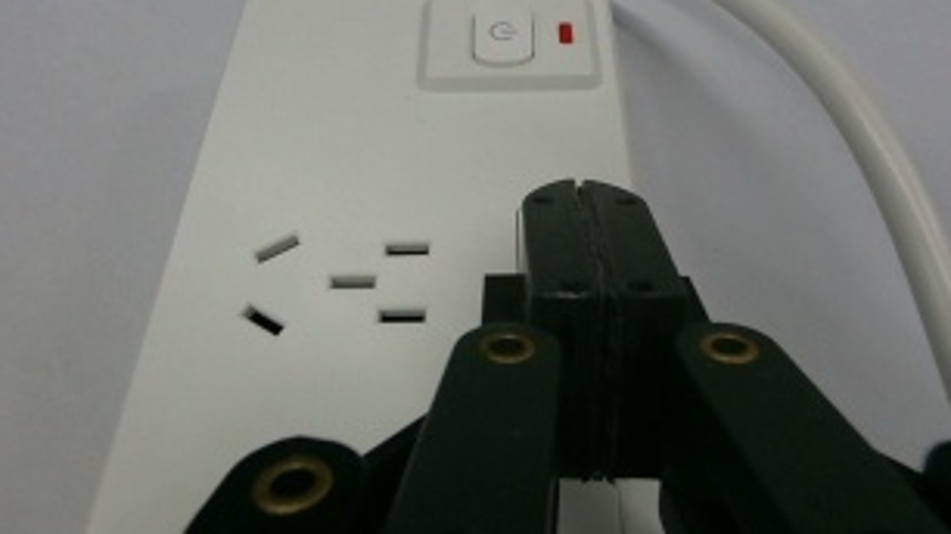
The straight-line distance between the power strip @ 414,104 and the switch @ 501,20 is 2.8 cm.
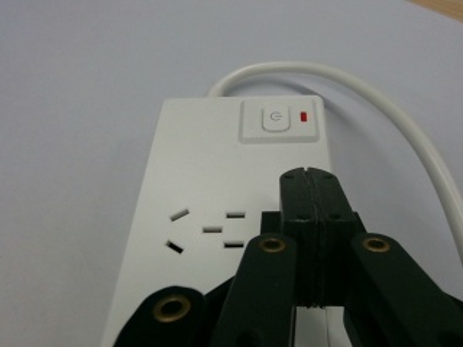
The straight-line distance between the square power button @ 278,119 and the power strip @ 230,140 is 2.6 cm.
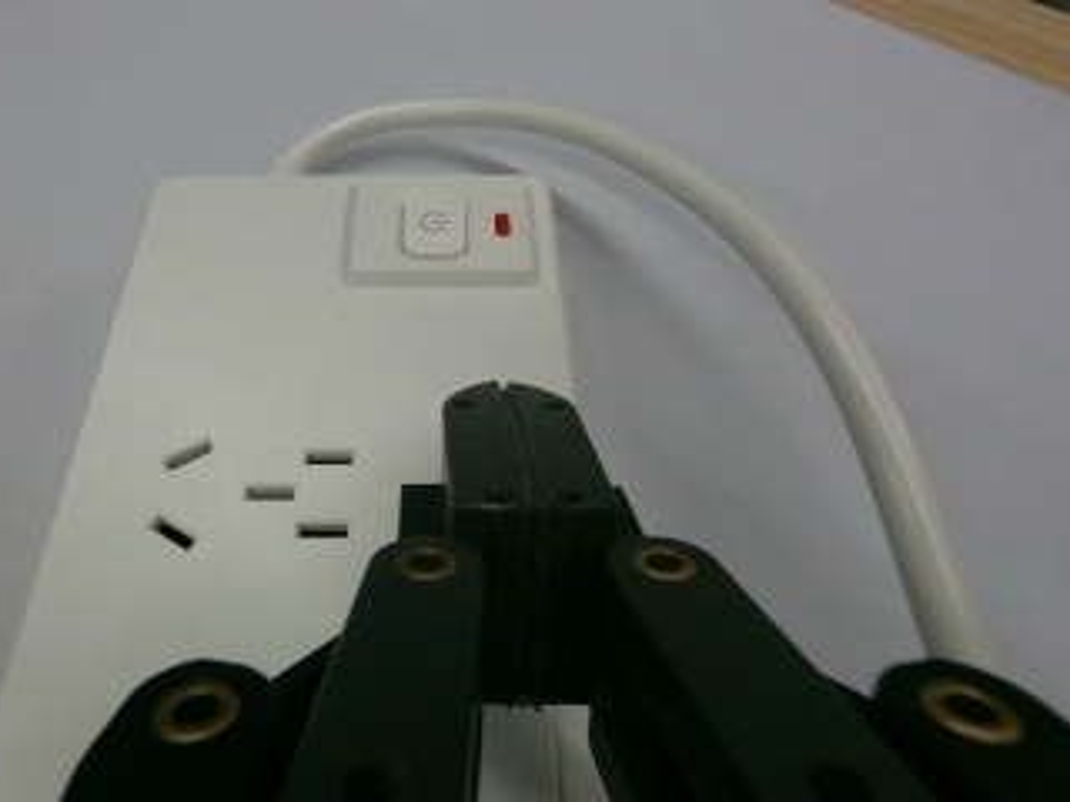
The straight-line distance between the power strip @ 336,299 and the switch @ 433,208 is 2.9 cm.
